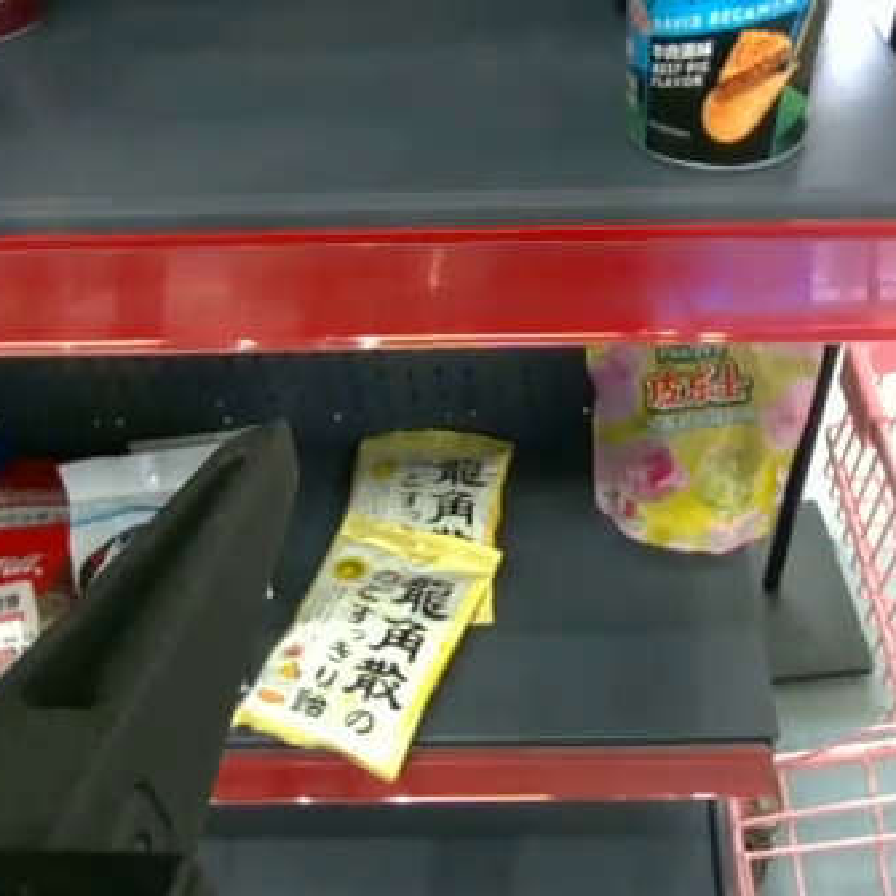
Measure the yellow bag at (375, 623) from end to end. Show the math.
True size ≈ 17.6 cm
Edge pixels: (317, 744), (419, 532)
Apparent size = √((419 - 317)² + (744 - 532)²) = 235 px
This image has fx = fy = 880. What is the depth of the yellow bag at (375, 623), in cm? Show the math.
Depth = focal length · true size / apparent size = 880 · 17.6 / 235 = 65.9 cm
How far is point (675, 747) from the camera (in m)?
0.609
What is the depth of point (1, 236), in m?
0.285
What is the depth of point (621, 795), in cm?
62.4
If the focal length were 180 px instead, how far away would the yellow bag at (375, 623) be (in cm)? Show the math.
Depth = focal length · true size / apparent size = 180 · 17.6 / 235 = 13.5 cm
